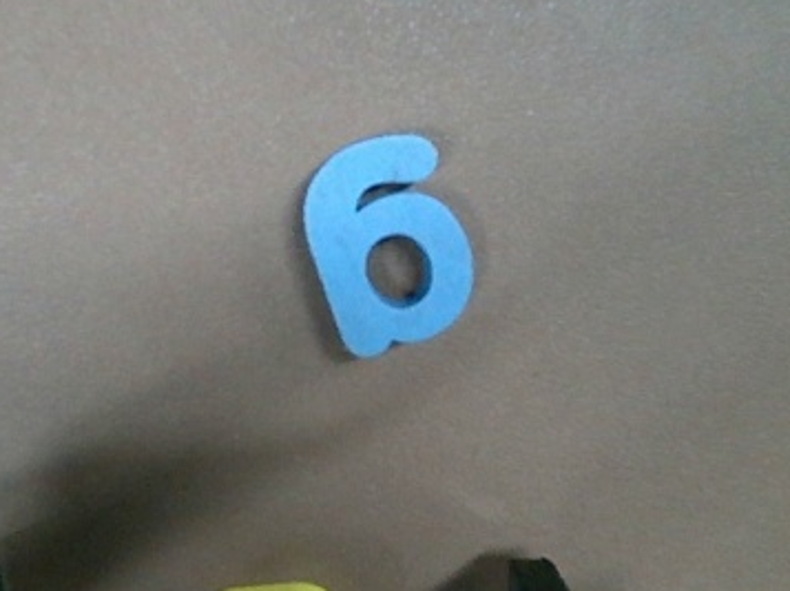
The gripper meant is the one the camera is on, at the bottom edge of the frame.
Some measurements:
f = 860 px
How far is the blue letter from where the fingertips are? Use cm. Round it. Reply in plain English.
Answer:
7cm in a straight line.
